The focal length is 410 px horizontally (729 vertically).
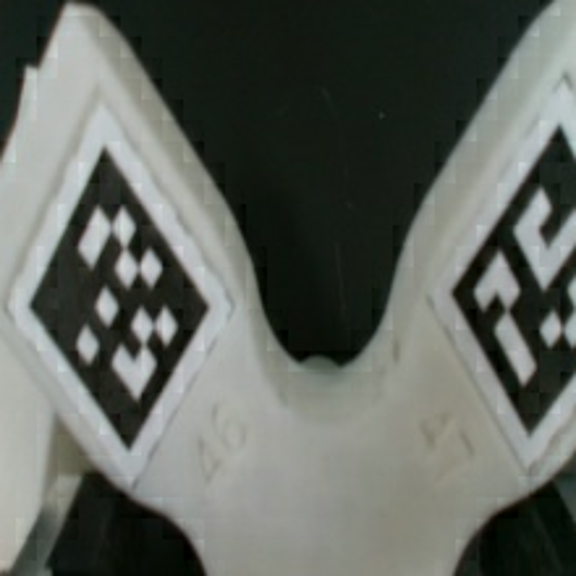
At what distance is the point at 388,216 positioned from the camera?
0.404 ft

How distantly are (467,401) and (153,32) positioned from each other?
11.4 centimetres

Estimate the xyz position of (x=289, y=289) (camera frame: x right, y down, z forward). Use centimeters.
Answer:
(0.0, 0.0, 12.0)

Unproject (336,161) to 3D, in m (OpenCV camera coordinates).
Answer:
(0.015, -0.022, 0.126)

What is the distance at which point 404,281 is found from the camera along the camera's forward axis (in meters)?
0.069

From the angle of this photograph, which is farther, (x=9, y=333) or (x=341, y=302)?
(x=341, y=302)

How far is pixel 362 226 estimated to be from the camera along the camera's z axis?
4.83 inches

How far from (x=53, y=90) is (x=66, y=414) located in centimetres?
2.8

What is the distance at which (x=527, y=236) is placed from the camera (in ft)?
0.198

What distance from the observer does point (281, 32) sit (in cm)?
13.3

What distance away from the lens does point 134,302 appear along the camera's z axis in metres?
0.063

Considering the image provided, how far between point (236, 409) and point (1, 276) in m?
0.037

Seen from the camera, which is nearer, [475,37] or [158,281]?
[158,281]

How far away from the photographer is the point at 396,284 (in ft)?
0.235

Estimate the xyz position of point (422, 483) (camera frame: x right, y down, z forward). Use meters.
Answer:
(0.022, 0.018, 0.067)

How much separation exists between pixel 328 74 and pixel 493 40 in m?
0.053

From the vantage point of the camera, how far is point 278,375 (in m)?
0.067

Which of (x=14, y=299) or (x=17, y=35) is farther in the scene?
(x=17, y=35)

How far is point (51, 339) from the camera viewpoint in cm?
6.3

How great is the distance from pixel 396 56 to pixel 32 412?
0.113 metres

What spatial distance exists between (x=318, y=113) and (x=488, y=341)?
77mm
